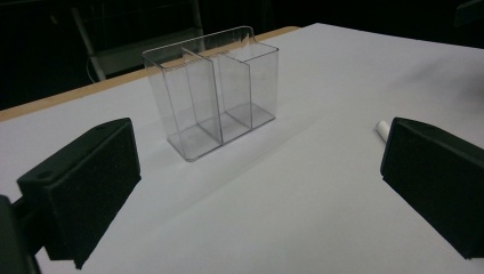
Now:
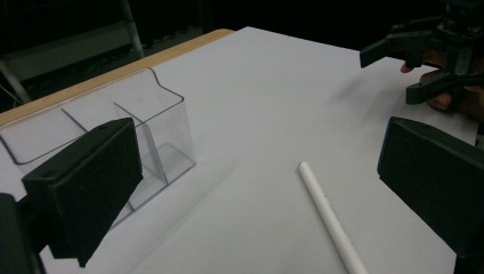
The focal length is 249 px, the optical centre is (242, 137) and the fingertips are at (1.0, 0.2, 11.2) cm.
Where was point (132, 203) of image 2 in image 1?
[223, 138]
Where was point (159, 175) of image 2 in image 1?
[244, 122]
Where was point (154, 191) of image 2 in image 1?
[240, 133]
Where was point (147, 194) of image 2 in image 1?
[234, 134]
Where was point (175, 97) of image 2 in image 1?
[269, 48]
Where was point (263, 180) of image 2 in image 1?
[340, 134]
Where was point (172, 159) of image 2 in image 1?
[255, 112]
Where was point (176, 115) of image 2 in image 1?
[270, 62]
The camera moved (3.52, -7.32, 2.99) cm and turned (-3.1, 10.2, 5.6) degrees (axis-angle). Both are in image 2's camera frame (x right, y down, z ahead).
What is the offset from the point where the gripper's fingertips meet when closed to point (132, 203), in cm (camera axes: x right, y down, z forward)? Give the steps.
Match in image 1: (223, 138)
Lens distortion: small
Corrected for the turn = (223, 138) rotated by (3.1, -10.2, -5.6) degrees = (177, 128)
Shift in y = 128 - 203 = -75 px
Pixels from centre = 128 - 137 = -9 px
Depth = (focal length · move down - pixels from centre · move ahead) / shift = (249 · (-7.32) - (-9) · 2.99) / (-75) = (-1822.68 - (-26.91)) / (-75) = -1795.77 / (-75) = 23.9 cm
Right of the camera = (x - centre x) · depth / focal length = (132 - 242) · 23.9 / 249 = -10.6 cm
Down from the camera = (y - centre y) · depth / focal length = (203 - 137) · 23.9 / 249 = 6.3 cm
From the fingertips = (right, down, depth) - fingertips = (-10.6, 6.3, 23.9) - (1.0, 0.2, 11.2) = (-11.6, 6.1, 12.7) cm
Between the fingers? no
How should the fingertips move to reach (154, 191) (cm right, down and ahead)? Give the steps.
Match in image 1: (240, 133)
Lens distortion: small
Corrected for the turn = (240, 133) rotated by (3.1, -10.2, -5.6) degrees = (194, 122)
Shift in y = 122 - 191 = -69 px
Pixels from centre = 122 - 137 = -15 px
Depth = (focal length · move down - pixels from centre · move ahead) / shift = (249 · (-7.32) - (-15) · 2.99) / (-69) = (-1822.68 - (-44.85)) / (-69) = -1777.83 / (-69) = 25.8 cm
Right of the camera = (x - centre x) · depth / focal length = (154 - 242) · 25.8 / 249 = -9.1 cm
Down from the camera = (y - centre y) · depth / focal length = (191 - 137) · 25.8 / 249 = 5.6 cm
From the fingertips = (right, down, depth) - fingertips = (-9.1, 5.6, 25.8) - (1.0, 0.2, 11.2) = (-10.1, 5.4, 14.6) cm
Between the fingers? no
